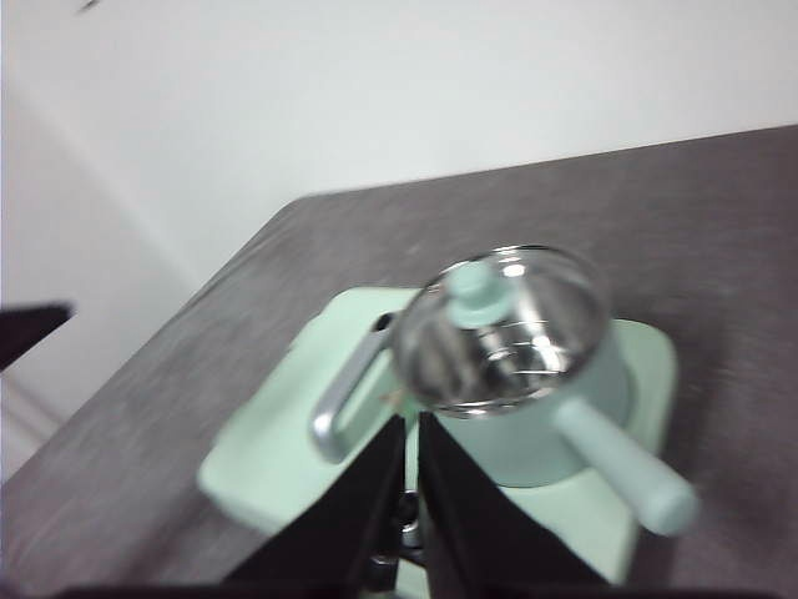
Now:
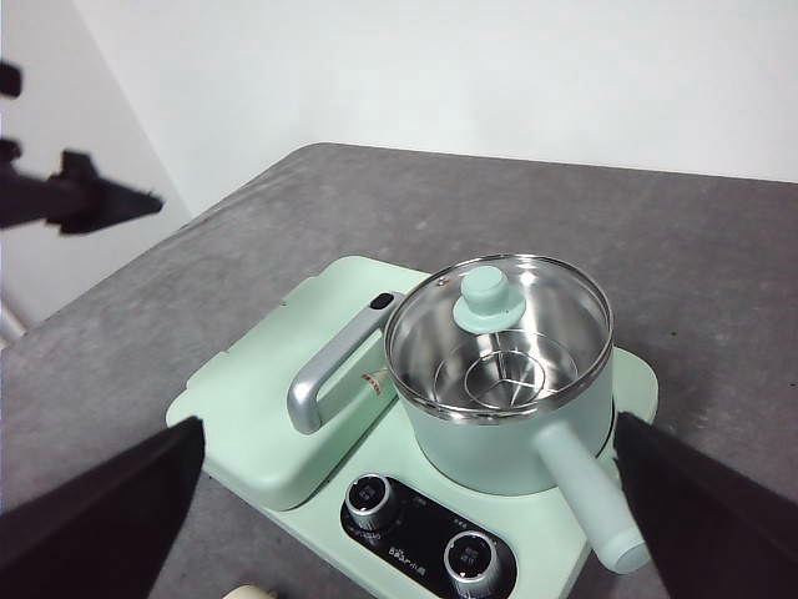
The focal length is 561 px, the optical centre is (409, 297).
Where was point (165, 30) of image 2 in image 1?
[139, 122]
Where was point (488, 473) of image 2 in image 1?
[519, 464]
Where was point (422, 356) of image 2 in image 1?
[433, 366]
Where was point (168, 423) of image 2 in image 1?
[204, 484]
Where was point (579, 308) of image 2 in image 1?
[570, 286]
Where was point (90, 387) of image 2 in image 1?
[125, 471]
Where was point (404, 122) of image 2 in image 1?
[379, 157]
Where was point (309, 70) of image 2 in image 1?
[280, 129]
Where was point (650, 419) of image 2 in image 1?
[674, 384]
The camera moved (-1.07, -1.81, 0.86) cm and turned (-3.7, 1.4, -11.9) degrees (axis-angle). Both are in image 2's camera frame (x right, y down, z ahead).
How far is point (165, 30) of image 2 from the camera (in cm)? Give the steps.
Match in image 1: (139, 122)
Lens distortion: small
Corrected for the turn = (139, 122) rotated by (3.7, -1.4, 11.9) degrees = (162, 23)
Parallax in y = 23 − 30 = -7 px, too small to triangulate
Depth ≈ 119.7 cm
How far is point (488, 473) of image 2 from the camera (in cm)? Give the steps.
Match in image 1: (519, 464)
Lens distortion: small
Corrected for the turn = (519, 464) rotated by (3.7, -1.4, 11.9) degrees = (471, 442)
Parallax in y = 442 − 473 = -31 px
Pixels from centre = 442 − 297 = 145 px
Depth = (focal length × move down − pixels from centre × move ahead) ÷ parallax = (561 × (-1.81) − 145 × 0.86) ÷ (-31) = (-1015.41 − 124.7) ÷ (-31) = -1140.11 ÷ (-31) = 36.8 cm
